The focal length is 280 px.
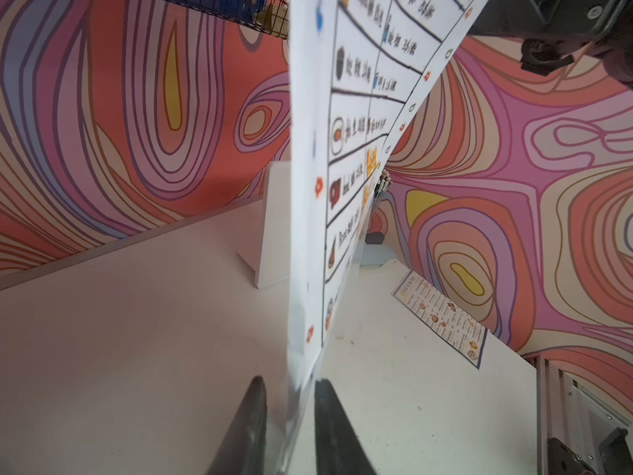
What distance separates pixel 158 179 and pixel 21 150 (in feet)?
0.643

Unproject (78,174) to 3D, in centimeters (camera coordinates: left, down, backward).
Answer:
(35.5, -8.8, -37.9)

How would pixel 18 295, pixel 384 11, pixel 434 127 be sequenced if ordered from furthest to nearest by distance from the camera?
pixel 434 127
pixel 18 295
pixel 384 11

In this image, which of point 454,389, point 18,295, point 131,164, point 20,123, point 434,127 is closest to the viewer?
point 20,123

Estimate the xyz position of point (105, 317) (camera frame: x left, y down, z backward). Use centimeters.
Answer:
(30.2, 10.8, -36.7)

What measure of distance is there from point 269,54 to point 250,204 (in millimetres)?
307

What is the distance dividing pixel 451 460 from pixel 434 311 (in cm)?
28.6

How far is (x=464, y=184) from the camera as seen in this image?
2.212 ft

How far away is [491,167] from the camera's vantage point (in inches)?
25.08

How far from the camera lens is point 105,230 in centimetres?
45.7

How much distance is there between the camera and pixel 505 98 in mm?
590

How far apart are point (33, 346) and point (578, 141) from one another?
90.3 cm

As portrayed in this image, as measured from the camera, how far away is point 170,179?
20.20 inches

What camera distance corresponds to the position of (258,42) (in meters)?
0.504

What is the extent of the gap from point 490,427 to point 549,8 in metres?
0.548

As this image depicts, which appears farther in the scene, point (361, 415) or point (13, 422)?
point (361, 415)

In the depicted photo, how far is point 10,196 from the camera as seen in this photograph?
0.324 m

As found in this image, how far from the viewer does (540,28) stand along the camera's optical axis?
21.0 cm

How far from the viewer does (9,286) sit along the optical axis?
352 mm

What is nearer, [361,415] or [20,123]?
[20,123]

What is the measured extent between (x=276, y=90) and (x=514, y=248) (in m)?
0.617

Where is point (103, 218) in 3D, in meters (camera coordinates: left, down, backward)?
(0.369, -0.031, -0.444)

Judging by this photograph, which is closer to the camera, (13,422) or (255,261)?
(13,422)
